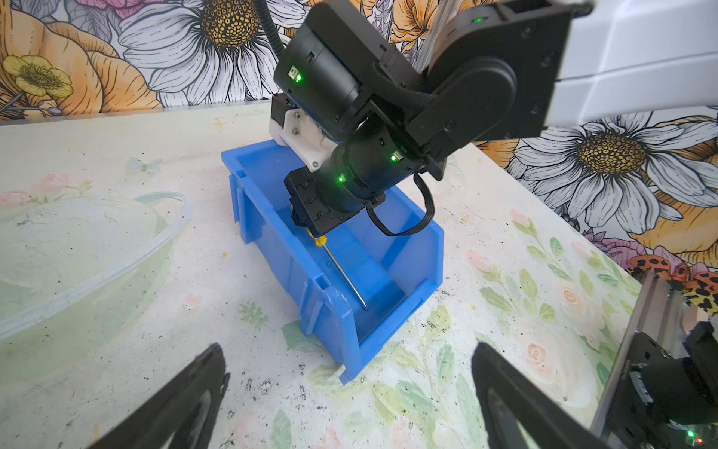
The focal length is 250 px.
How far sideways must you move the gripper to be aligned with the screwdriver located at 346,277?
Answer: 3 mm to the left
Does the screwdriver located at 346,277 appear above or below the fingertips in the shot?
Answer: above
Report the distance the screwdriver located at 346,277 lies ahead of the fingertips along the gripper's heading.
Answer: 210 mm
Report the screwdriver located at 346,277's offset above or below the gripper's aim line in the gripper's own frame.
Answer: 133 mm down
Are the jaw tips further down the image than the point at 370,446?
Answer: no
